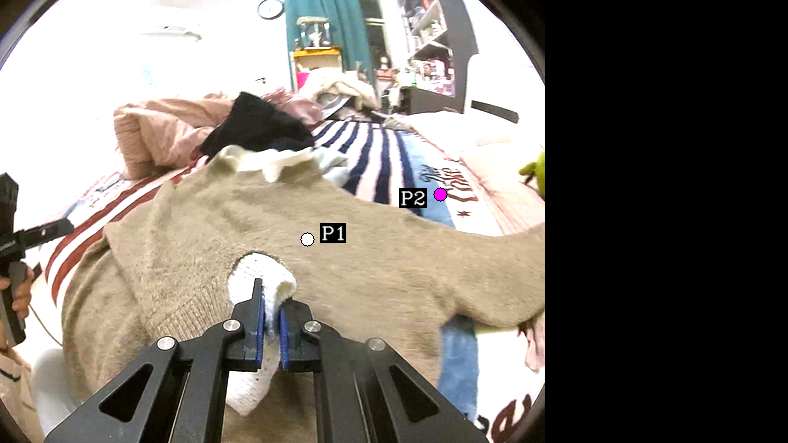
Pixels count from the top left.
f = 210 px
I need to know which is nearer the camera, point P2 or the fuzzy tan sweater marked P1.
fuzzy tan sweater marked P1
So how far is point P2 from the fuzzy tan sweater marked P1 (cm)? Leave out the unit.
34.5
